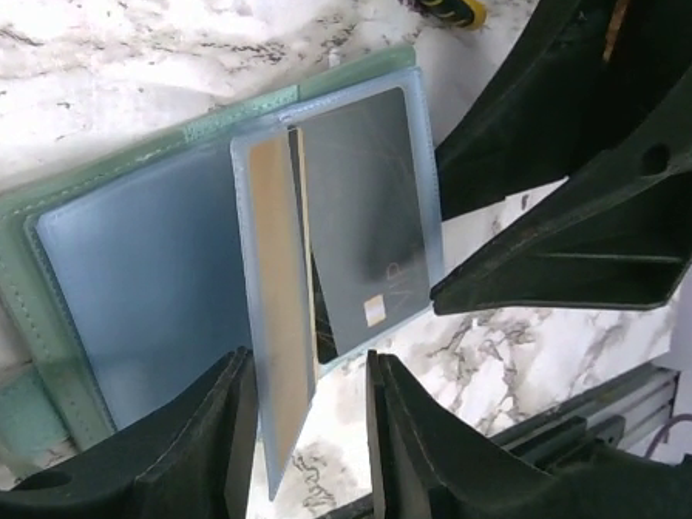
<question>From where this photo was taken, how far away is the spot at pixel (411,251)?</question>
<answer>22.8 centimetres.</answer>
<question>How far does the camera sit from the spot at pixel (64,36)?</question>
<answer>14.1 centimetres.</answer>
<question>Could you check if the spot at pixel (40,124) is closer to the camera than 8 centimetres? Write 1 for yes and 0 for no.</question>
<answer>0</answer>
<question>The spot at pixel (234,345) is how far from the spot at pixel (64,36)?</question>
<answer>9.2 centimetres.</answer>
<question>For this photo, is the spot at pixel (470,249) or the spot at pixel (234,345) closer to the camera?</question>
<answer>The spot at pixel (234,345).</answer>
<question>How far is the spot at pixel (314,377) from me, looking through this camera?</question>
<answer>20.1 centimetres.</answer>
